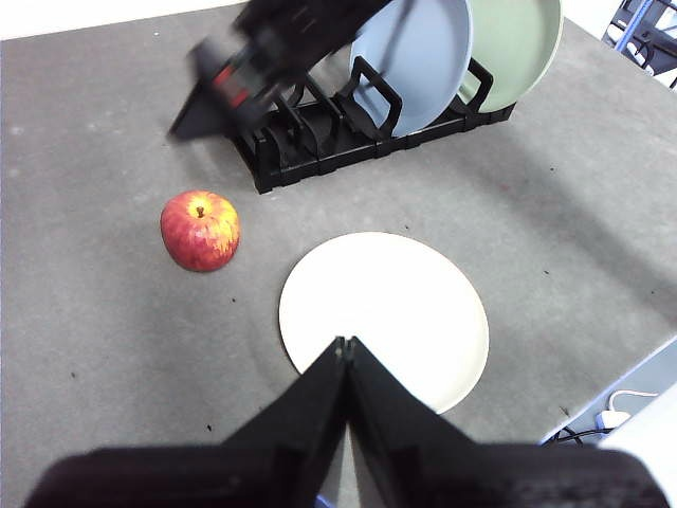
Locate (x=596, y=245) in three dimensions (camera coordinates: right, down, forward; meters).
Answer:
(0.302, -0.012, 0.585)

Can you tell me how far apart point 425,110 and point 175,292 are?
36.3 cm

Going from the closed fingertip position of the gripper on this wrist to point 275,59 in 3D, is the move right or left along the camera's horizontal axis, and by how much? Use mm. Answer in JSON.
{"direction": "left", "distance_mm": 51}

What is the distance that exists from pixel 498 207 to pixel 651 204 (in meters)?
0.219

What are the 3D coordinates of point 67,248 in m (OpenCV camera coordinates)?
(-0.280, -0.006, 0.485)

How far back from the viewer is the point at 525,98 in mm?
756

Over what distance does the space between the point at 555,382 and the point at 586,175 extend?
330 millimetres

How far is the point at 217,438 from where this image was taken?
396 millimetres

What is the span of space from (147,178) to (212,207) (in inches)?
5.71

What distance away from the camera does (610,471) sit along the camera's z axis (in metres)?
0.053

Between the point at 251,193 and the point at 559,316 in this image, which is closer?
the point at 559,316

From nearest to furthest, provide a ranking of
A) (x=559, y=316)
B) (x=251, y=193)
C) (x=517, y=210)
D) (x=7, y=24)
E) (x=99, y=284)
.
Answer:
(x=99, y=284)
(x=559, y=316)
(x=251, y=193)
(x=517, y=210)
(x=7, y=24)

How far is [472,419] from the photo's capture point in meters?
0.434

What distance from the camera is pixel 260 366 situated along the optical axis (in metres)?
0.437

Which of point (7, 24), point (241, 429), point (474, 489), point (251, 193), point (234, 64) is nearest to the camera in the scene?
point (474, 489)

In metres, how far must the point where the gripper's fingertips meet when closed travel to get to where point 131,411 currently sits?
0.337

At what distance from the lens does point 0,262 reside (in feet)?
1.524

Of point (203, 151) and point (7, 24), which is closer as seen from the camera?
point (203, 151)

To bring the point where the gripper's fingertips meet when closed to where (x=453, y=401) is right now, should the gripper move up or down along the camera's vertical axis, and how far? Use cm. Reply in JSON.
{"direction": "down", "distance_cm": 10.6}

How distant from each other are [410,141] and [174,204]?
325mm

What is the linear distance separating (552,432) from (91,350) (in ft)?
1.375

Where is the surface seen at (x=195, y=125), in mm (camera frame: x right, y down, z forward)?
(-122, -104, 388)

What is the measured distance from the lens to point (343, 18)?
34.2 cm

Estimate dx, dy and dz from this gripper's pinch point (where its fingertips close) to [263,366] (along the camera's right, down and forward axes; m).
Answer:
(-0.075, 0.075, 0.305)

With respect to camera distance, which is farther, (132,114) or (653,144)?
(653,144)

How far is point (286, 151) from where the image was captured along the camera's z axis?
575 millimetres

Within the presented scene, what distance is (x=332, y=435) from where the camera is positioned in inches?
3.81
